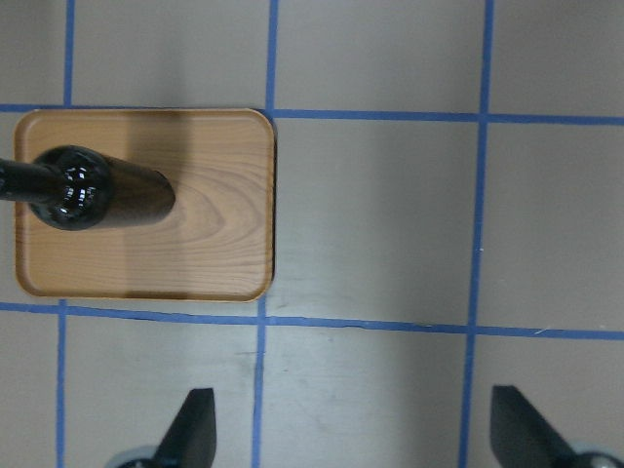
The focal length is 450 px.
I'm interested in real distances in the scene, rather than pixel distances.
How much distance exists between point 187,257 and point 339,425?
26.7cm

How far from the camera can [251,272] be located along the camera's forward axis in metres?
0.53

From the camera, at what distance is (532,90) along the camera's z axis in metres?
0.50

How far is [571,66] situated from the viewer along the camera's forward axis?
498 mm

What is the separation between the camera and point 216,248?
52.8cm

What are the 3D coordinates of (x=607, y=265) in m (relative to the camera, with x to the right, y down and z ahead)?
(0.328, 0.037, 0.505)

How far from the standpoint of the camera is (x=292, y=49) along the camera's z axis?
51.5 cm

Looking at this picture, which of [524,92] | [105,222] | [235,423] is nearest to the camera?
[105,222]

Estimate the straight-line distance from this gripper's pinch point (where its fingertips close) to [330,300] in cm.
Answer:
36.5

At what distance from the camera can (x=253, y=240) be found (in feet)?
1.72

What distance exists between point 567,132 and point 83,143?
55.6 centimetres

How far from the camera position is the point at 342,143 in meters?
0.52

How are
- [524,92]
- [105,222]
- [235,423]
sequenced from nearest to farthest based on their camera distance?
[105,222] < [524,92] < [235,423]

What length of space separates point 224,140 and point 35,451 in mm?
450

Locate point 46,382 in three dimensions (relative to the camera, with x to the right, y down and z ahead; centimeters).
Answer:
(-33.0, 18.3, 54.9)

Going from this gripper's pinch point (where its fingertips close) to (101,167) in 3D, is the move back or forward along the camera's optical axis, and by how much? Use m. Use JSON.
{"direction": "forward", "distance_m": 0.211}

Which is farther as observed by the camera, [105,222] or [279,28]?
[279,28]

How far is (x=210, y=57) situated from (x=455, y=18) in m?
0.28

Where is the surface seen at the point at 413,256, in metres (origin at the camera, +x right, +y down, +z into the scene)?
(0.112, 0.027, 0.518)

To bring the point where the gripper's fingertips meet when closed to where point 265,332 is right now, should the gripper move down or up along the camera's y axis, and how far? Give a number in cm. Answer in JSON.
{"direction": "down", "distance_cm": 5.9}

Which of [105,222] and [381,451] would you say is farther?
[381,451]

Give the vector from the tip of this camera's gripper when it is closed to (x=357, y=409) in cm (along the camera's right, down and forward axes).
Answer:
(3.6, 14.9, 36.9)

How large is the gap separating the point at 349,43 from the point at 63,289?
1.457 feet

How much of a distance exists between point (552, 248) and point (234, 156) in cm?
37.6

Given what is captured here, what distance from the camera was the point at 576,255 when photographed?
507 millimetres

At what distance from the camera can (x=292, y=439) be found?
53.5 cm

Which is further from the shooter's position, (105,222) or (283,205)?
(283,205)
